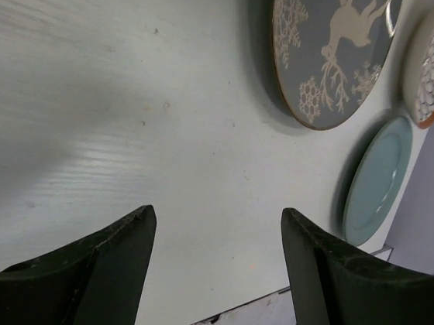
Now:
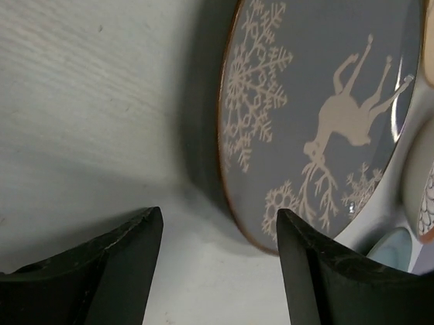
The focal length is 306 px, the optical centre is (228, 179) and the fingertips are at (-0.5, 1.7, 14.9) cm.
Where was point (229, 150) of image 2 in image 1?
[278, 53]
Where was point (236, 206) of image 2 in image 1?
[284, 90]
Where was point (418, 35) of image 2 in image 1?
out of view
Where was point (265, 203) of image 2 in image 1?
[300, 92]
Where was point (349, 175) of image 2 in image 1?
[355, 71]
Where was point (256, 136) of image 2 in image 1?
[291, 43]
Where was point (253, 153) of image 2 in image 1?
[290, 55]
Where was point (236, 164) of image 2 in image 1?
[282, 63]
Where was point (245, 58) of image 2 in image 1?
out of view
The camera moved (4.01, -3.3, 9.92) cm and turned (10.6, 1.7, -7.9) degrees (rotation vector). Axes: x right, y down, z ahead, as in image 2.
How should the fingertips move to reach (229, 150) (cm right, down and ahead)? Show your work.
In image 1: (278, 53)
Lens distortion: small
Corrected for the turn = (278, 53) rotated by (-10.6, -1.7, 7.9) degrees = (278, 122)
Disparity in x = 278 - 229 = 49 px
Pixels from centre = 278 - 228 = 50 px
Depth = (focal length * move right - pixels from centre * move ahead) / disparity = (306 * 4.01 - 50 * 9.92) / 49 = (1227.06 - 496) / 49 = 731.06 / 49 = 14.9 cm
Right of the camera = (x - centre x) * depth / focal length = (229 - 228) * 14.9 / 306 = 0.0 cm
Down from the camera = (y - centre y) * depth / focal length = (150 - 179) * 14.9 / 306 = -1.4 cm
Offset = (right, down, depth) - fingertips = (0.0, -1.4, 14.9) - (-0.5, 1.7, 14.9) = (0.5, -3.1, 0.0) cm
Between the fingers? no
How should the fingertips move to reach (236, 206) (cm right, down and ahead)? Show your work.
In image 1: (284, 90)
Lens distortion: small
Corrected for the turn = (284, 90) rotated by (-10.6, -1.7, 7.9) degrees = (280, 157)
Disparity in y = 157 - 206 = -49 px
Pixels from centre = 157 - 179 = -22 px
Depth = (focal length * move down - pixels from centre * move ahead) / disparity = (306 * (-3.3) - (-22) * 9.92) / (-49) = (-1009.8 - (-218.24)) / (-49) = -791.56 / (-49) = 16.2 cm
Right of the camera = (x - centre x) * depth / focal length = (236 - 228) * 16.2 / 306 = 0.4 cm
Down from the camera = (y - centre y) * depth / focal length = (206 - 179) * 16.2 / 306 = 1.4 cm
Offset = (right, down, depth) - fingertips = (0.4, 1.4, 16.2) - (-0.5, 1.7, 14.9) = (0.9, -0.3, 1.3) cm
Between the fingers? maybe
